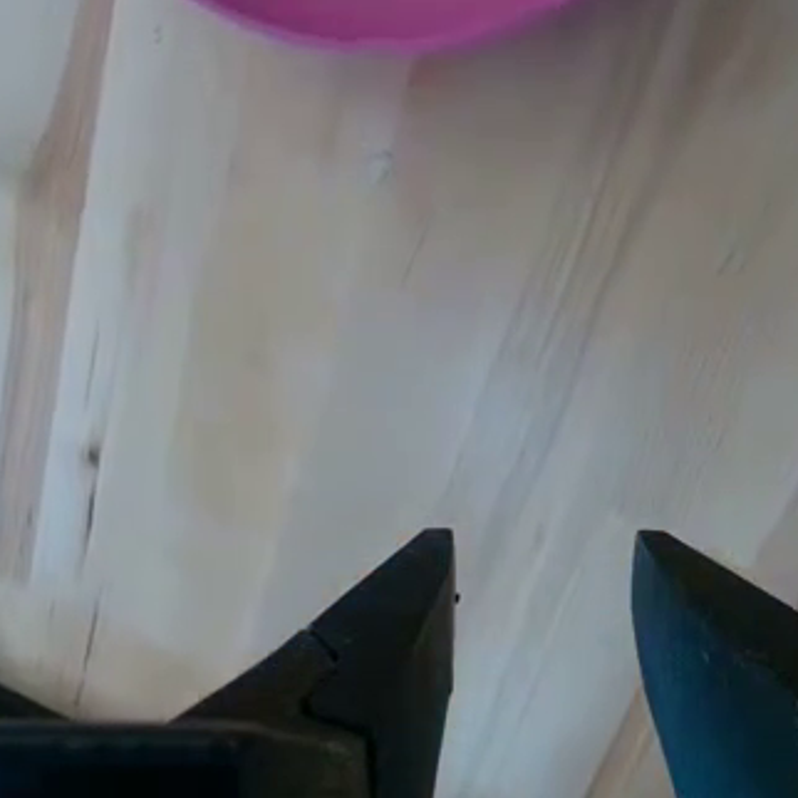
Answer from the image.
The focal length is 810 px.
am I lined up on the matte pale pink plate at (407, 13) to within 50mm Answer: No.
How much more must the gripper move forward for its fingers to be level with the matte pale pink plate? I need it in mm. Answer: 107mm.
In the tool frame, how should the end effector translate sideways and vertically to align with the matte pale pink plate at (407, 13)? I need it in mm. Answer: Left 27mm and up 82mm.
